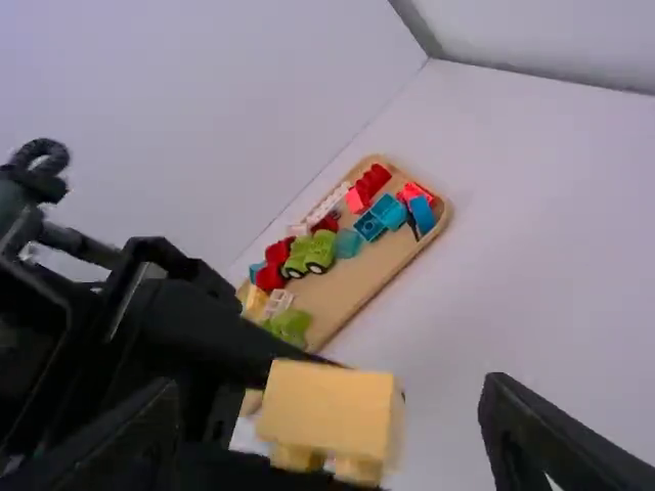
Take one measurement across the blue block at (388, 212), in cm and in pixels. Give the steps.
Physical size ≈ 3.3 cm
Opposite edges: (380, 221), (399, 203)
Size in the image = sqrt((399 - 380)^2 + (221 - 203)^2) = 26 px
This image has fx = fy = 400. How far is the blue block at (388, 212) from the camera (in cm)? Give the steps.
Depth = focal length * physical size / size in the image = 400 * 3.3 / 26 = 50.8 cm
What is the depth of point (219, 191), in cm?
74.7
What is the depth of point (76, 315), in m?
0.124
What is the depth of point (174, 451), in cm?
9.3
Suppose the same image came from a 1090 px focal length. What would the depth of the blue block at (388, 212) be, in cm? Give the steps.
Depth = focal length * physical size / size in the image = 1090 * 3.3 / 26 = 138.3 cm
